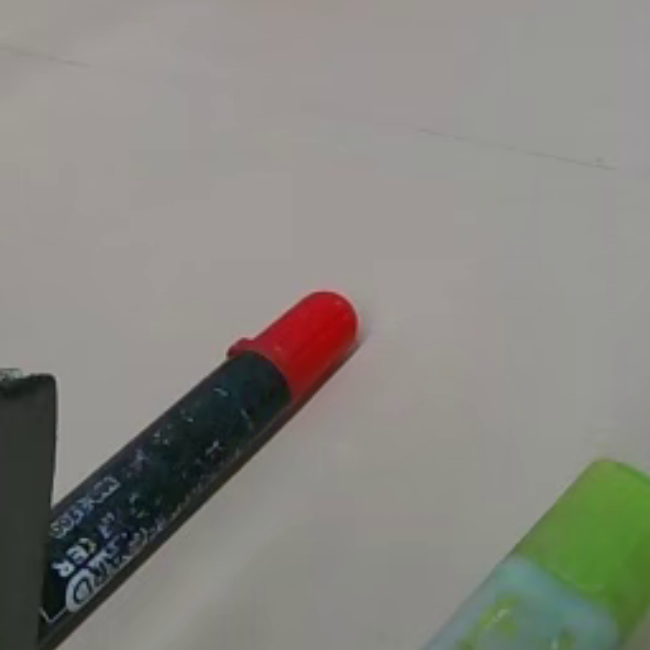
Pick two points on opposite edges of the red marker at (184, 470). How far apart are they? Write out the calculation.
True span ≈ 1.9 cm
Edges: (144, 429), (209, 497)
Span in the image = sqrt((209 - 144)^2 + (497 - 429)^2) = 94 px
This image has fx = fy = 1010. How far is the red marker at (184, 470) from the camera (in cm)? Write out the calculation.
Depth = focal length * true span / span in the image = 1010 * 1.9 / 94 = 20.4 cm
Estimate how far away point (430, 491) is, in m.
0.213
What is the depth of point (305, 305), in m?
0.243
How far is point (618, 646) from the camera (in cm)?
17.2
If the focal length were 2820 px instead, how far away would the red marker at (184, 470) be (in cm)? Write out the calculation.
Depth = focal length * true span / span in the image = 2820 * 1.9 / 94 = 57.0 cm
